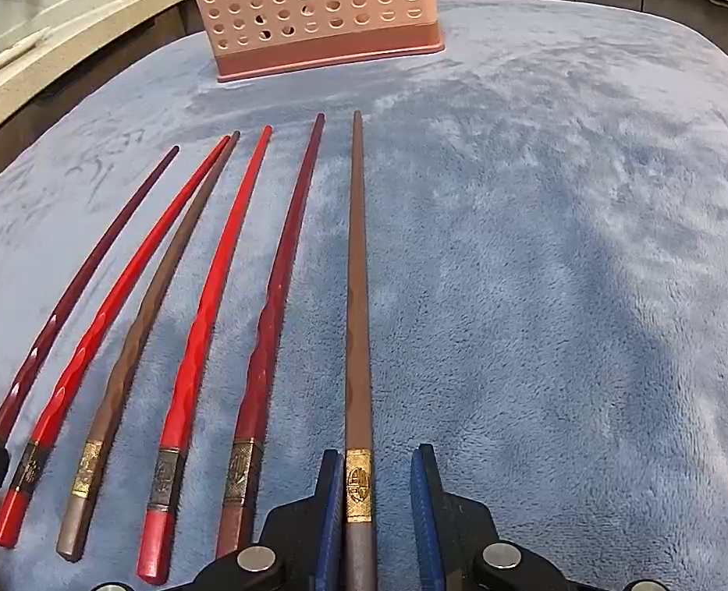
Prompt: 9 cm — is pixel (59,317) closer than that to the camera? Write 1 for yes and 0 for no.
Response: 0

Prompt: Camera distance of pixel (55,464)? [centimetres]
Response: Somewhere near 13 cm.

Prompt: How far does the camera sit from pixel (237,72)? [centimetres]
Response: About 36 cm.

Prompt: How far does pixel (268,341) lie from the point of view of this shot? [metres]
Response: The depth is 0.15 m.

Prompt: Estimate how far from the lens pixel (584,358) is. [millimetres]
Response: About 130 mm from the camera.

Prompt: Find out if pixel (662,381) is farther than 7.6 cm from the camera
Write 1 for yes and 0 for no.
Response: 1

